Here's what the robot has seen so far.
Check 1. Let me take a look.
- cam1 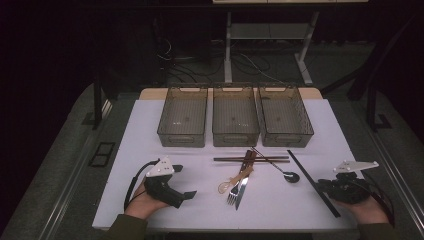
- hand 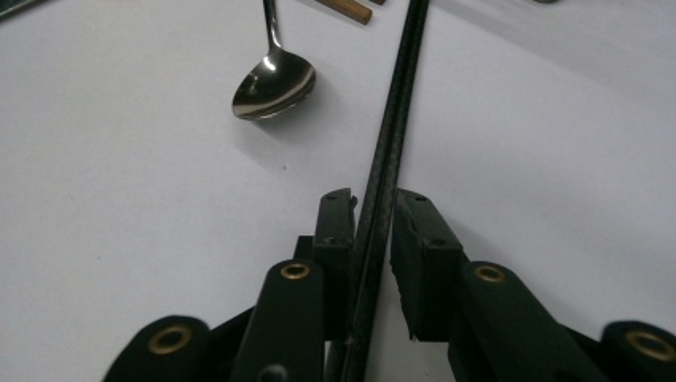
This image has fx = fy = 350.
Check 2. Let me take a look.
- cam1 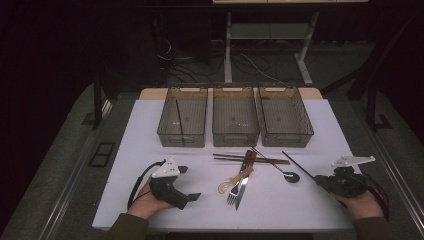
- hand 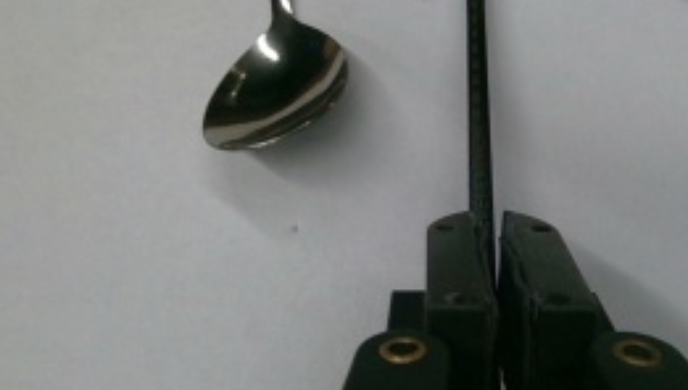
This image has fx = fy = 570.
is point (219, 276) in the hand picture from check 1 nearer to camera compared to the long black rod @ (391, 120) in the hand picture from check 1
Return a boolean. True
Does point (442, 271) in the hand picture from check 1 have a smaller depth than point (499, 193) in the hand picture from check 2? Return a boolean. True
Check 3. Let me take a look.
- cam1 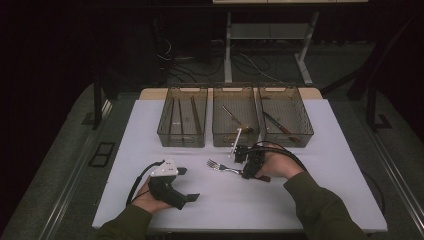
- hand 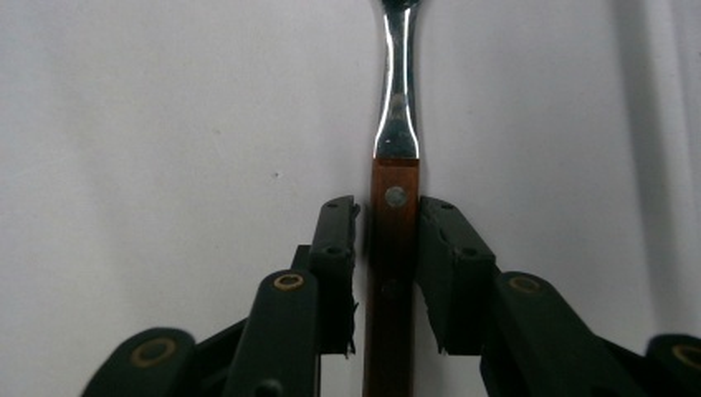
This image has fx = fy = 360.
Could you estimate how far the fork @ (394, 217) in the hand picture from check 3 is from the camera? About 8.9 centimeters.
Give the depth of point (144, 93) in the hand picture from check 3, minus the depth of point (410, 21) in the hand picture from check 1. -6.2 centimeters.
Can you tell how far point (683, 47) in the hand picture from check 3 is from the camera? About 9.7 centimeters.
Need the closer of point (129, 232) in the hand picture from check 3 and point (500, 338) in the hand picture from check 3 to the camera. Point (500, 338) in the hand picture from check 3.
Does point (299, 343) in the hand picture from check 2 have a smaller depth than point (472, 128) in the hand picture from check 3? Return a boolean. False
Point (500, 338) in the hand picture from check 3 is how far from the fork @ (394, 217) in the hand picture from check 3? About 3.7 centimeters.
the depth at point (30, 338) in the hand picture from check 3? About 11.5 centimeters.
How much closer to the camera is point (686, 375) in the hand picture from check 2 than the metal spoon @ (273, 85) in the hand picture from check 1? 7.3 centimeters.
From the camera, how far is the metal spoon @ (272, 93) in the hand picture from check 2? About 13.1 centimeters.
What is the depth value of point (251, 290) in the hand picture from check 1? About 12.2 centimeters.
